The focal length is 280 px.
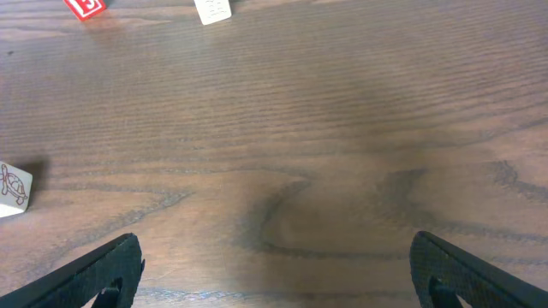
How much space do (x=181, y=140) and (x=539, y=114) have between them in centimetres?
26.3

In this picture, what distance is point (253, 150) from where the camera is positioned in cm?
20.4

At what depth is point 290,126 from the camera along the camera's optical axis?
0.211m

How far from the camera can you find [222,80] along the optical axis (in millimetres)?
235

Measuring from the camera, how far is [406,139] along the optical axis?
198mm

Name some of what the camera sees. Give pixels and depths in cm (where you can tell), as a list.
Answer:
- white turtle block (13, 188): 18.9 cm
- red block (86, 8)

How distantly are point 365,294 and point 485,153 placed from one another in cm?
12.8

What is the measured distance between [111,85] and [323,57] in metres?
0.186

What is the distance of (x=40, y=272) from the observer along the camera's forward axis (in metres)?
0.177

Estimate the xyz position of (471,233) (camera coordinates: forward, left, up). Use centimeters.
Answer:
(16.7, -12.2, -5.0)

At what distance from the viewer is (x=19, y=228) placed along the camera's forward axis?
191mm

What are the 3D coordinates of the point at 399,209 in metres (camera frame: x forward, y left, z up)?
(0.177, -0.082, -0.036)

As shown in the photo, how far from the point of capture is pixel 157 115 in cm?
22.4

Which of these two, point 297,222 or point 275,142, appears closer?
point 297,222

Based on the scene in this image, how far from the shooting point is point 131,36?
26.8cm

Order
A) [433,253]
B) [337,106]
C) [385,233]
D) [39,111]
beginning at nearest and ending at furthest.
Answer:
1. [433,253]
2. [385,233]
3. [337,106]
4. [39,111]

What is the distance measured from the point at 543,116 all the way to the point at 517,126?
0.021m
